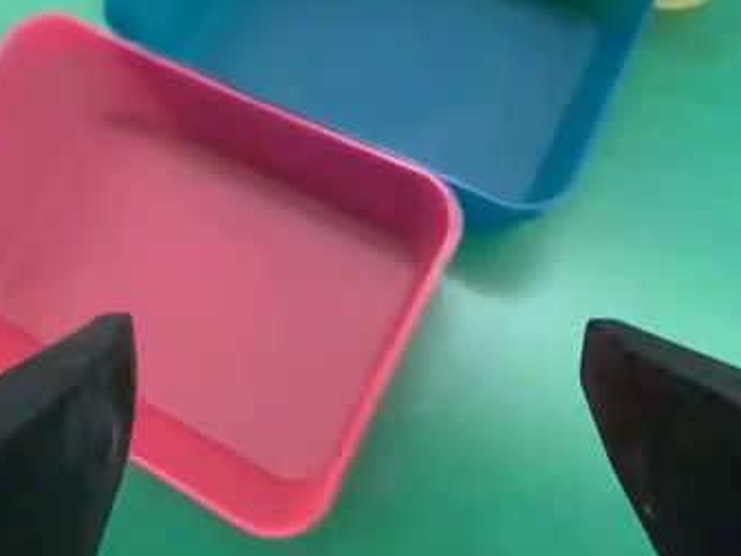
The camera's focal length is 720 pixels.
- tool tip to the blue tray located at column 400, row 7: 250 millimetres
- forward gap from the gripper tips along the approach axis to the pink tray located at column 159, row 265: 184 millimetres
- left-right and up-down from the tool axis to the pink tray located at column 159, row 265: 67 millimetres to the left, then 70 millimetres down
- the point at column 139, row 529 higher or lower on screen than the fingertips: lower
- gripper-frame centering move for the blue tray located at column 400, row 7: 39 millimetres to the right, then 32 millimetres up
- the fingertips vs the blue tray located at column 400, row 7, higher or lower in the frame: lower
